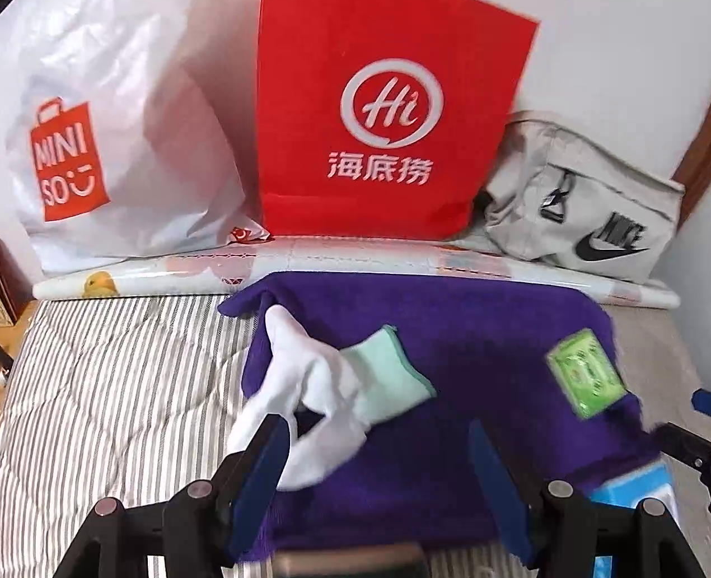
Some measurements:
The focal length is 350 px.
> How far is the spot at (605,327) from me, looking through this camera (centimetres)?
Approximately 30 centimetres.
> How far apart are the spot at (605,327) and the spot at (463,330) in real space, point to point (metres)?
Approximately 0.17 metres.
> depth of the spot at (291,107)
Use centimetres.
Approximately 26 centimetres.
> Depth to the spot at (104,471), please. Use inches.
Approximately 7 inches.
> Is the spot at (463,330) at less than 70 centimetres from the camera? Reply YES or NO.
YES.
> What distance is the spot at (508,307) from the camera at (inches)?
Approximately 12 inches.
